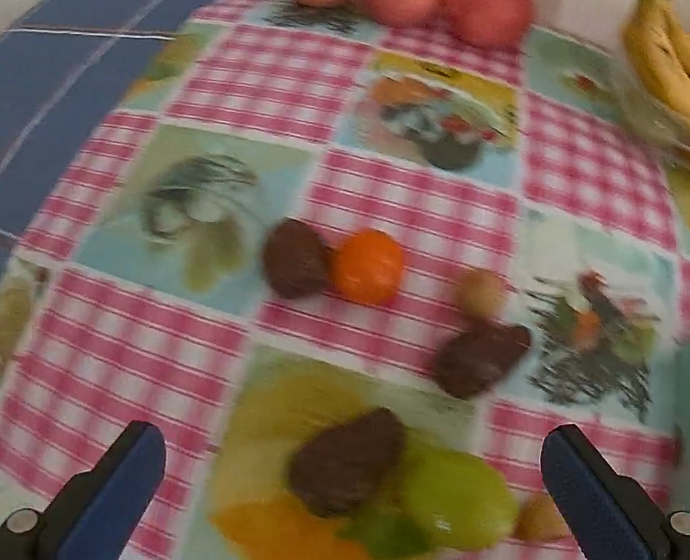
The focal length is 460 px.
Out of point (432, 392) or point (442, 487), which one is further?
point (432, 392)

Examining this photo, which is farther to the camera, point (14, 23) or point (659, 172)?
point (14, 23)

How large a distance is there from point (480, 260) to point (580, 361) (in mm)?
78

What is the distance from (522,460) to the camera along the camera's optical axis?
19.2 centimetres

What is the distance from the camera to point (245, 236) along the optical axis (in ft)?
0.793

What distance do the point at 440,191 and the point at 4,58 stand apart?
0.464 meters

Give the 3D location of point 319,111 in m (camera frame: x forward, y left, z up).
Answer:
(0.284, 0.017, 0.111)

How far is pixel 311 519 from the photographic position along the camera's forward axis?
17.7cm

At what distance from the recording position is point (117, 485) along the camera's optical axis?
7.7 cm

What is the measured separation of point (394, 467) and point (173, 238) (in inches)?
6.53

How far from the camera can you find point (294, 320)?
22.0cm

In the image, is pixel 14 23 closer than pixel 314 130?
No

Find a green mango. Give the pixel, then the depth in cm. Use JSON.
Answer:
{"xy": [457, 499], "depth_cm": 15.5}

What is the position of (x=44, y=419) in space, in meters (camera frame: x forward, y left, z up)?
(0.187, 0.154, -0.070)

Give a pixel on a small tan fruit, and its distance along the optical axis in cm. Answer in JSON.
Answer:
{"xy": [542, 519], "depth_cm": 16.2}

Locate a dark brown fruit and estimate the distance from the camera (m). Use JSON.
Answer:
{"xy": [346, 462], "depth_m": 0.164}

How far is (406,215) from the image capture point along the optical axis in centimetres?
25.1

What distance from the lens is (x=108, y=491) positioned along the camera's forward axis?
0.073 metres

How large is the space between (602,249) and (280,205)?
0.195 metres

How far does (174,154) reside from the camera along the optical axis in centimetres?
26.7
